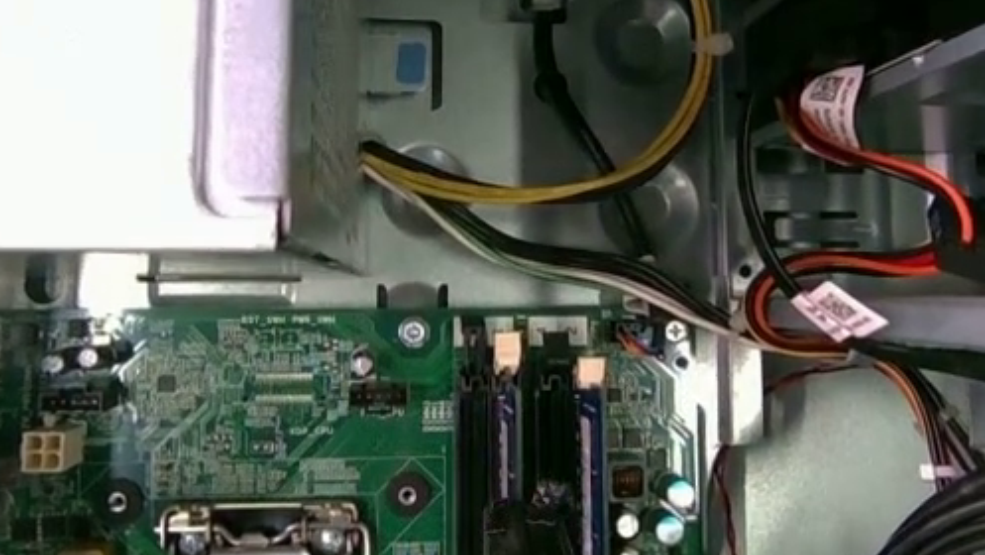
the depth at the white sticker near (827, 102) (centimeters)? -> 17.0
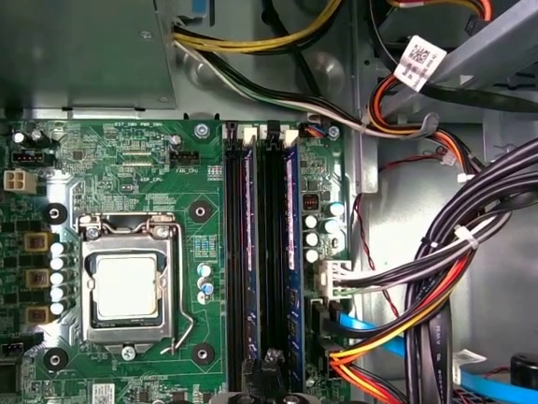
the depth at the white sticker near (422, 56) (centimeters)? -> 13.5
